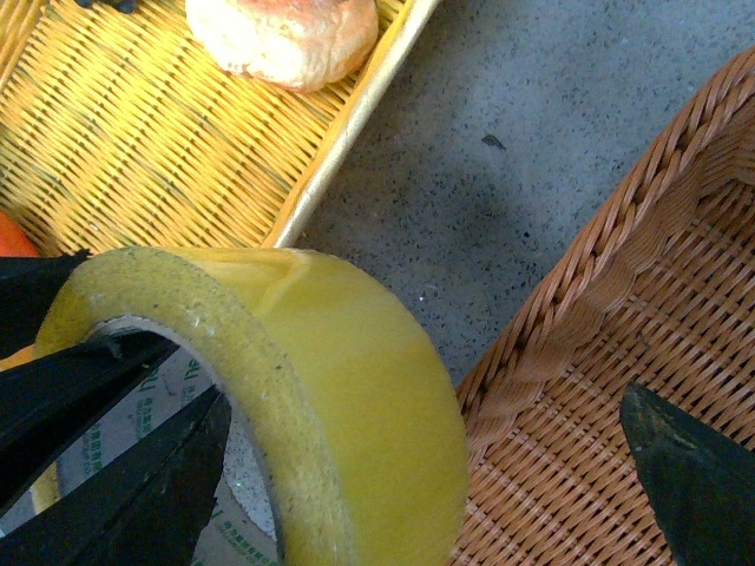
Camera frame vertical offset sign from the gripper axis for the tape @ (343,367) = up
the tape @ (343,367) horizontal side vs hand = left
